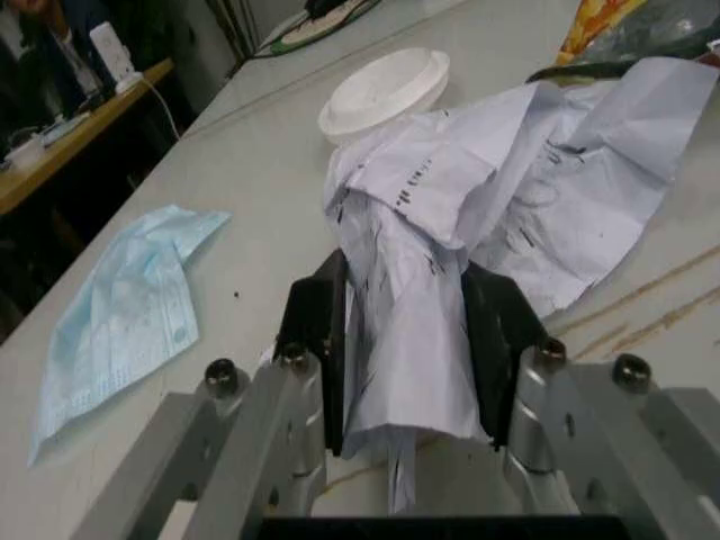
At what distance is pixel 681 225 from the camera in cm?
12.2

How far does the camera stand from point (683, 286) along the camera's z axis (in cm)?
11.0

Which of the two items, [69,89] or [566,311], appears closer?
[566,311]

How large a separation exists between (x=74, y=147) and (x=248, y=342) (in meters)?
1.19

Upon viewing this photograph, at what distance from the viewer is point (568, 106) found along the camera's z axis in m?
0.15

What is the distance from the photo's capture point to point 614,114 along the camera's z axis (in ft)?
0.45

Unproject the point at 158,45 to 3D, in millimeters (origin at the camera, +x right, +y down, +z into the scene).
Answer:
(-1247, -1051, 2249)

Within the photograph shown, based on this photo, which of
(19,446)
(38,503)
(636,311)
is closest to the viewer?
(636,311)

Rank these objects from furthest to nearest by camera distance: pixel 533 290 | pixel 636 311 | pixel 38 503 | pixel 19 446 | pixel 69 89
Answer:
pixel 69 89, pixel 19 446, pixel 38 503, pixel 533 290, pixel 636 311

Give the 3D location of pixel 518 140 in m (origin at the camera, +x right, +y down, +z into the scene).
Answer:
(0.062, -0.038, 0.142)

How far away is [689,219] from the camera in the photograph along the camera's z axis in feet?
0.40

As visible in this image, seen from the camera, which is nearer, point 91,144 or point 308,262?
point 308,262

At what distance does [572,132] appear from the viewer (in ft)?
0.48

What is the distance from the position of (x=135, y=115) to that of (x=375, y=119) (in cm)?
133.4

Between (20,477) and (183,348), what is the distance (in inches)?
3.30

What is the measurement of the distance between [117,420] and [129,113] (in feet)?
4.36

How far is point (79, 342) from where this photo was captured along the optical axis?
8.85 inches

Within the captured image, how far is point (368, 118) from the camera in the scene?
0.23m

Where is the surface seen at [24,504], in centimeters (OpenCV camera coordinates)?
(-14.5, 7.6, 15.7)

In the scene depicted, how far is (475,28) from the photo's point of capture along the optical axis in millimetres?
296

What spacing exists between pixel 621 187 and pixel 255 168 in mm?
241

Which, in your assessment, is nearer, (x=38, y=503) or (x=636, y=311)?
(x=636, y=311)

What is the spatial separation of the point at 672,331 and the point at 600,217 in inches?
1.67
